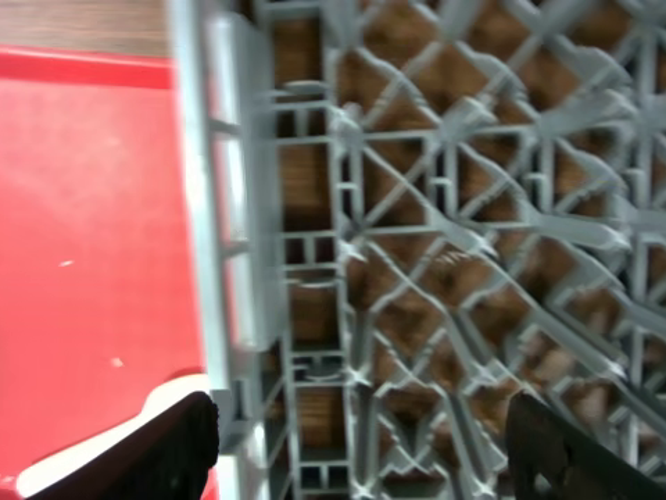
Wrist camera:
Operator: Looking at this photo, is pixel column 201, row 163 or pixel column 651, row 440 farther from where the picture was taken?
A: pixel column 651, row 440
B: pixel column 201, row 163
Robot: A
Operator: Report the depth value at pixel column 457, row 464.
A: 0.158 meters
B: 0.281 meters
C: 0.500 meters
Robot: B
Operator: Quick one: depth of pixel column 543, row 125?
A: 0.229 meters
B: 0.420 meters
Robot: A
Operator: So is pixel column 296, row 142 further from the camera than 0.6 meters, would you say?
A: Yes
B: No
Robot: B
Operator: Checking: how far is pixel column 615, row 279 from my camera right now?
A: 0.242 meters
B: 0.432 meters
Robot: A
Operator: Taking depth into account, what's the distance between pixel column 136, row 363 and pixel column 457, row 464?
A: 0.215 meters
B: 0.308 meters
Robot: A
